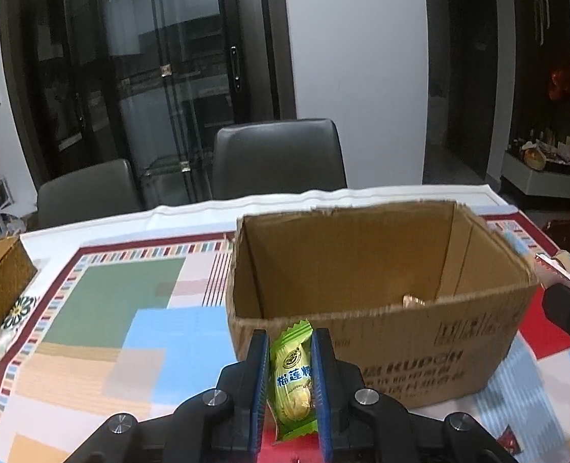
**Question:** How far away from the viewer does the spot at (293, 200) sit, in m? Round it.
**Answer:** Roughly 0.66 meters from the viewpoint.

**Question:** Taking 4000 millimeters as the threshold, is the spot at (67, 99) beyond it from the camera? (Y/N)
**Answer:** N.

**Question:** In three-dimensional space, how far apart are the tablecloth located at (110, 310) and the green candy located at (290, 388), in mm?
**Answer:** It comes to 424 millimeters.

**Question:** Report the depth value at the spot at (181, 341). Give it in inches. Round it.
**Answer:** The depth is 14 inches.

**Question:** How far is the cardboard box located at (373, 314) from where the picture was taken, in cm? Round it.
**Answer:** I'd say 17 centimeters.

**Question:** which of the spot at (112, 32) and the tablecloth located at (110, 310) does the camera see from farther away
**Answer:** That's the spot at (112, 32).

